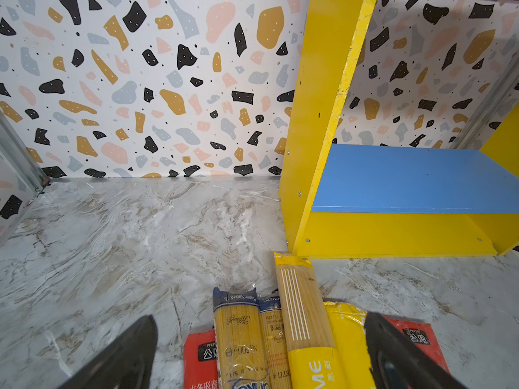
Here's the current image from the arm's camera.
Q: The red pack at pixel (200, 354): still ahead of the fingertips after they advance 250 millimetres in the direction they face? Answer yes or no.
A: no
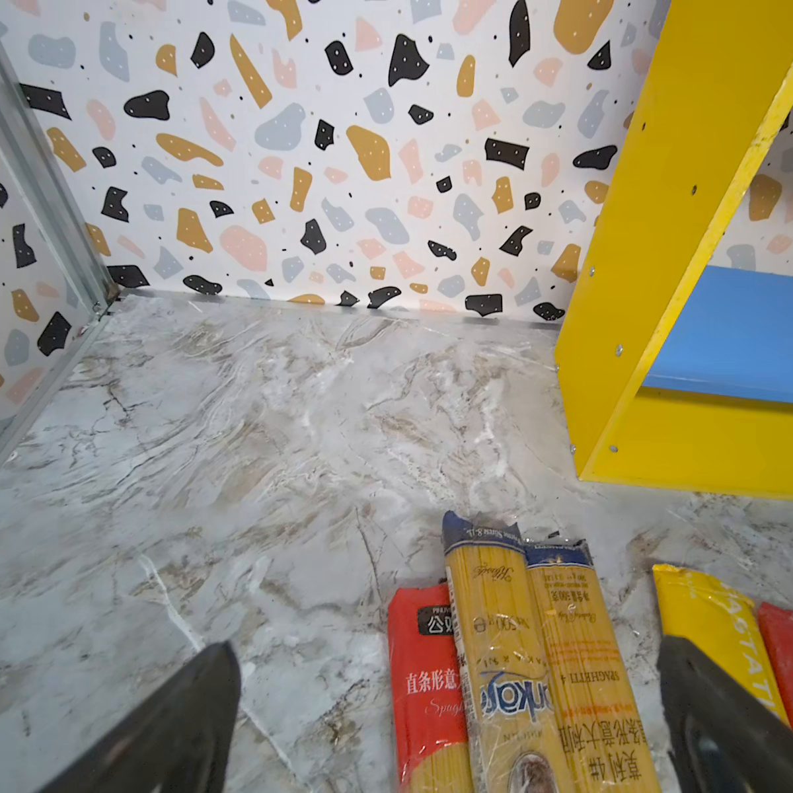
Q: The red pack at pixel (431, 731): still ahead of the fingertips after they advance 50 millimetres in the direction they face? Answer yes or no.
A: yes
